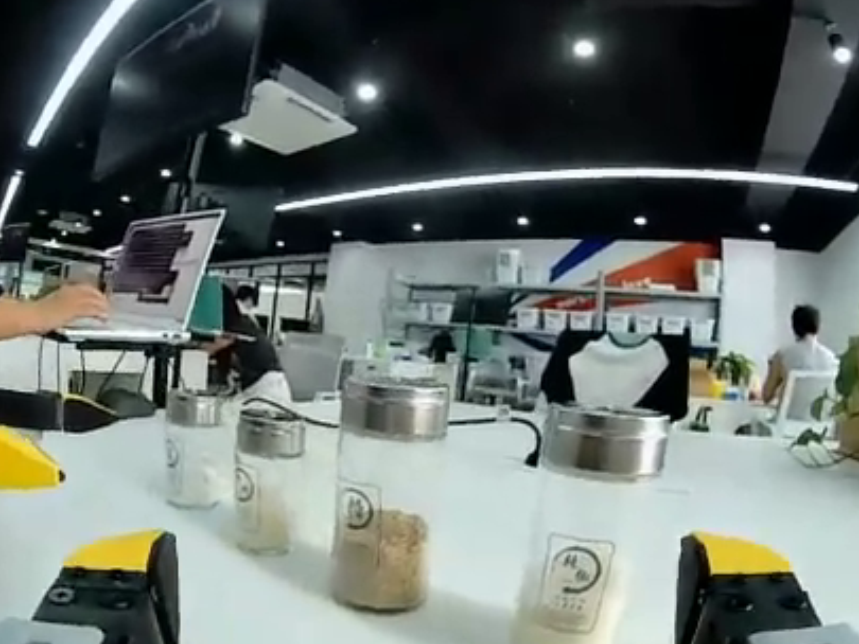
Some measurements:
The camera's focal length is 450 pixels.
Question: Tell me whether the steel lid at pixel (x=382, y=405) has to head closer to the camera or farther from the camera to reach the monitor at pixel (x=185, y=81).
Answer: Farther

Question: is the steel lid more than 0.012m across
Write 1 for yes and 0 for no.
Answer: 1

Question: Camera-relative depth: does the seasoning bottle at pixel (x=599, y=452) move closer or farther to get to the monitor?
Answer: Farther

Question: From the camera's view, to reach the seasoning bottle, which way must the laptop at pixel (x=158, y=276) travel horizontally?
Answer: Right

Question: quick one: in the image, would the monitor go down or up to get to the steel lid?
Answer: Down

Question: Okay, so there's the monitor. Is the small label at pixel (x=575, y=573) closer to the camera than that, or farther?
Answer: Closer

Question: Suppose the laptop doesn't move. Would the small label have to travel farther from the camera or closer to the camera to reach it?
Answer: Farther

